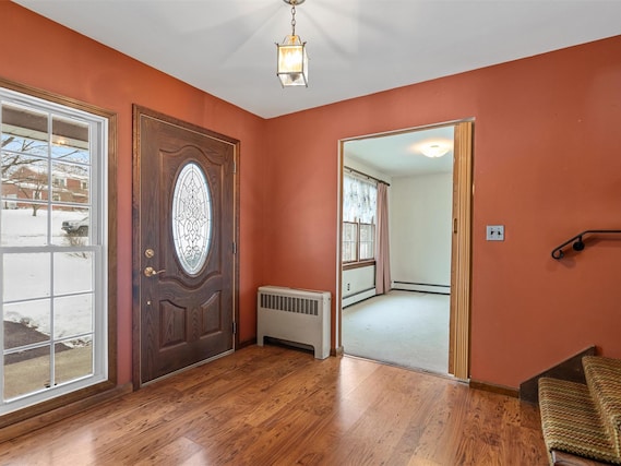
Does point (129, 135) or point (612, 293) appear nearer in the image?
point (612, 293)

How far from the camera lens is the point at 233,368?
3091 millimetres

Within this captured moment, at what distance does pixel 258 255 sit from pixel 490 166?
2.54m

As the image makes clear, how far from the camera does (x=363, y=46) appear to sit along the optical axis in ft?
7.80

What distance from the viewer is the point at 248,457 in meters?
1.85

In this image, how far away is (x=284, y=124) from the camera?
378cm

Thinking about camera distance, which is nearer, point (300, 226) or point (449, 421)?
point (449, 421)

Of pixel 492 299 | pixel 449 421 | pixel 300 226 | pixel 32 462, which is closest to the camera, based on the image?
pixel 32 462

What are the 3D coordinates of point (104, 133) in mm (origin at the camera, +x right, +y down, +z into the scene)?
(-1507, -728, 2486)

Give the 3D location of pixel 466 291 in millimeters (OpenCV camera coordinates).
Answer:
(1288, 485, 2670)

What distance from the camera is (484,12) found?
6.51 feet

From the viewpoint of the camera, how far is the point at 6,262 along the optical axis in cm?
205

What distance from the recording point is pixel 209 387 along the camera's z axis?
2708 mm

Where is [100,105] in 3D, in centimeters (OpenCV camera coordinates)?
(-152, -93, 246)

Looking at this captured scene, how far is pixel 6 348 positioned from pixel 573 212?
149 inches

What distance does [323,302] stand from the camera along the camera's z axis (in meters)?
3.32

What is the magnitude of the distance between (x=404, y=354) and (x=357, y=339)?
635mm

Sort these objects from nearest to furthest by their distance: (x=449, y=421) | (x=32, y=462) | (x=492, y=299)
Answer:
(x=32, y=462) < (x=449, y=421) < (x=492, y=299)

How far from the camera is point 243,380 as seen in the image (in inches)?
112

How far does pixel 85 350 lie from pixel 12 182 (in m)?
1.22

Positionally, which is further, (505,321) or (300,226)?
(300,226)

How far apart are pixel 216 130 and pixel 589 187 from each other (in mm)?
3153

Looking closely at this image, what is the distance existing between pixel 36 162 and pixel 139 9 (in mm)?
1159
